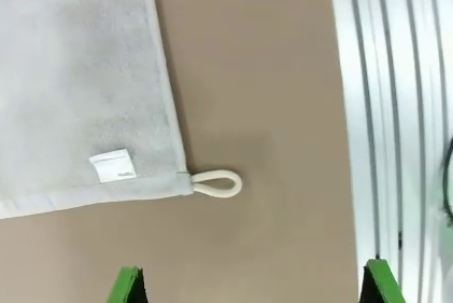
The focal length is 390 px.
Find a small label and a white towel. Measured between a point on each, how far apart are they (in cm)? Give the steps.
Small label: pixel (112, 166), depth ≈ 28.8 cm
White towel: pixel (30, 51), depth ≈ 25.9 cm
Gap across the image ≈ 10.9 cm
Depth gap = 28.8 - 25.9 = 2.9 cm
Straight-line distance = sqrt(gap across the image^2 + depth gap^2) = sqrt(10.9^2 + 2.9^2) = 11.3 cm
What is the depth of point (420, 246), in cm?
46.0
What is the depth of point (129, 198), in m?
0.297
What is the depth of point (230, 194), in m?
0.289
